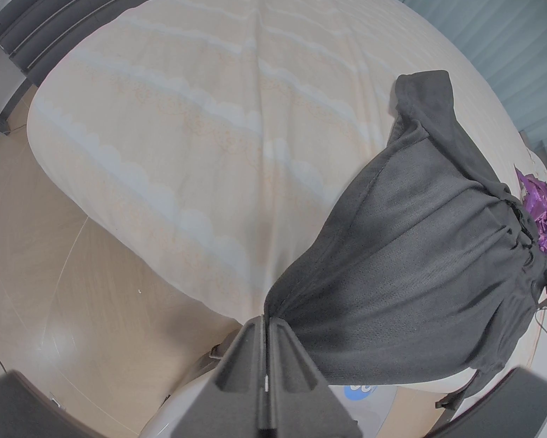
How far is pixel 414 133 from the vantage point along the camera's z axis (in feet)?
0.418

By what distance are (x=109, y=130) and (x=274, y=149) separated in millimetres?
129

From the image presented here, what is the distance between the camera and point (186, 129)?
11.1cm

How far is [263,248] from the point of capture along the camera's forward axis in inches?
4.25

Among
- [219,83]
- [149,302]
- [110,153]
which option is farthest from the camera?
[149,302]

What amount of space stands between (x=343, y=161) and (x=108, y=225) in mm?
183

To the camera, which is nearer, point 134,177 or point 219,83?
point 134,177

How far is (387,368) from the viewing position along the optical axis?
110mm

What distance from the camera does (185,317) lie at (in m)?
0.458

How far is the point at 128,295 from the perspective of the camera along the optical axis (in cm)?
43.0

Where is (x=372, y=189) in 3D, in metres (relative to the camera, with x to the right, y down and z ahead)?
(0.070, -0.021, 0.121)

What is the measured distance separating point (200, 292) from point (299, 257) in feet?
0.234

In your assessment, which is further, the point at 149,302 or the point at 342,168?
the point at 149,302

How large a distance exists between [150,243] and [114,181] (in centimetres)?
5.2

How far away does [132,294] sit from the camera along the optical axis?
43.4cm

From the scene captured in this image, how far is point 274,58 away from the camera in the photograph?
0.455 ft

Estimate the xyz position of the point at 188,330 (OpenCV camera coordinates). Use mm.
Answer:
(-251, 331, 453)

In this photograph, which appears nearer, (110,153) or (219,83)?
(110,153)

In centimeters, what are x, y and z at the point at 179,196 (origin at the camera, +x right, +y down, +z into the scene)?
(-5.8, -1.5, 10.5)

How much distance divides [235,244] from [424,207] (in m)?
0.142

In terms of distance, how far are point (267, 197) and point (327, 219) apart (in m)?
0.041

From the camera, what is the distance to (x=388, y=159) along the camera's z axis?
0.129 meters

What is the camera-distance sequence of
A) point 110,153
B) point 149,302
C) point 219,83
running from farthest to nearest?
point 149,302 → point 219,83 → point 110,153
